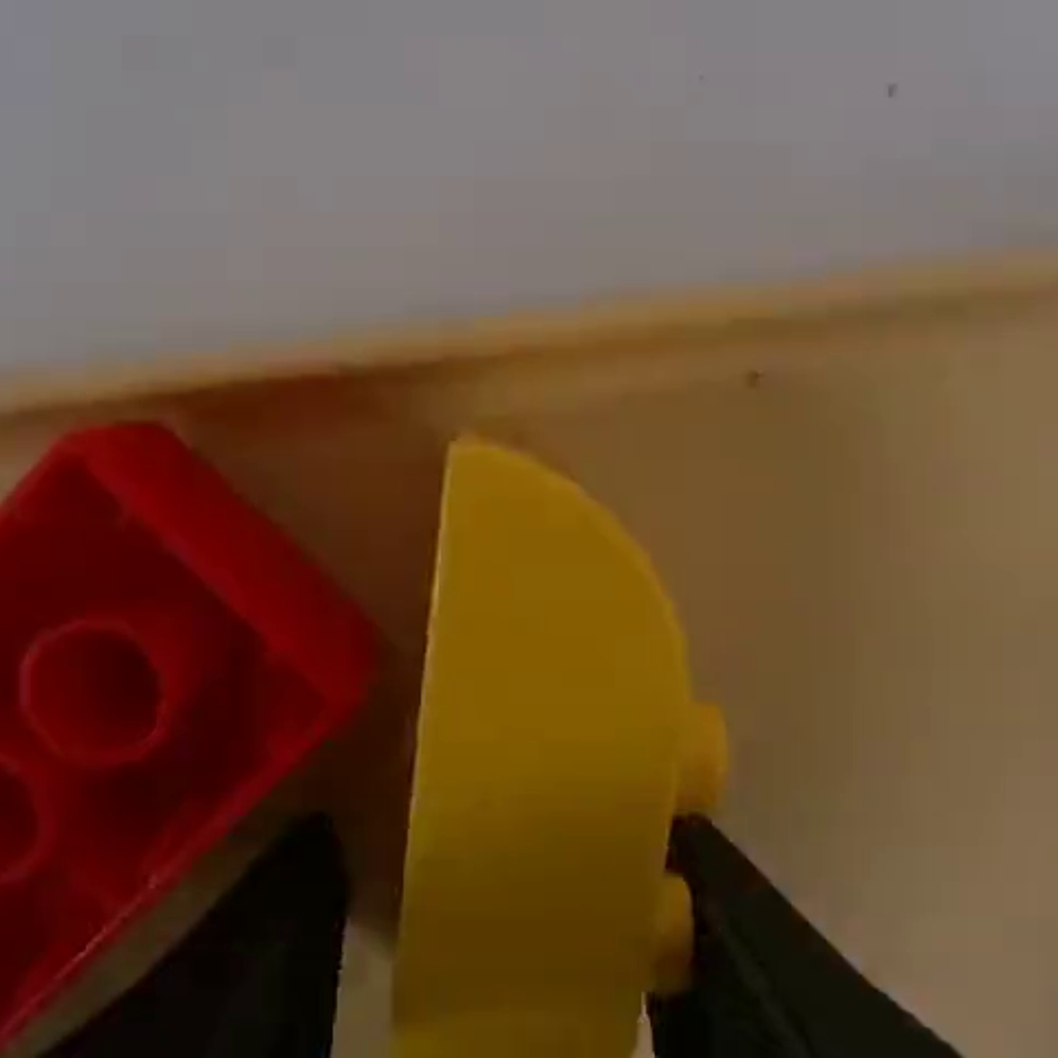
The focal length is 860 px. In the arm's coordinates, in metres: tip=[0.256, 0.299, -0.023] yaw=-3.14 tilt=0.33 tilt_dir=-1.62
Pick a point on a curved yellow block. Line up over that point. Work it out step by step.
Curved yellow block: pixel (538, 774)
Going straight down, the gripper lands at: (497, 849)
Offset right in the picture ~ 0.002 m
Offset up in the picture ~ 0.019 m
Picture right, in the arm's axes = (cos(yaw), sin(yaw)) = (cos(-3.14), sin(-3.14)) = (-1.000, -0.002)
Picture up, in the arm's axes = (-sin(yaw), cos(yaw)) = (0.002, -1.000)
Move = offset right * picture right + offset up * picture up = 0.002 * (-1.000, -0.002) + 0.019 * (0.002, -1.000) = (-0.002, -0.019) m
New position = tip + move = (0.256, 0.299) + (-0.002, -0.019) = (0.254, 0.280) m
Distance to move = sqrt((-0.002)**2 + (-0.019)**2) = 0.019 m
Lined up already (within 0.02 m)? 0.019 < 0.02, so yes
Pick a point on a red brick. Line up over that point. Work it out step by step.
Red brick: pixel (80, 728)
Going straight down, the gripper lands at: (497, 849)
Offset right in the picture ~ -0.037 m
Offset up in the picture ~ 0.021 m
Picture right, in the arm's axes = (cos(yaw), sin(yaw)) = (cos(-3.14), sin(-3.14)) = (-1.000, -0.002)
Picture up, in the arm's axes = (-sin(yaw), cos(yaw)) = (0.002, -1.000)
Move = offset right * picture right + offset up * picture up = -0.037 * (-1.000, -0.002) + 0.021 * (0.002, -1.000) = (0.037, -0.021) m
New position = tip + move = (0.256, 0.299) + (0.037, -0.021) = (0.293, 0.278) m
Distance to move = sqrt(0.037**2 + (-0.021)**2) = 0.043 m
Lined up already (within 0.02 m)? 0.043 >= 0.02, so no
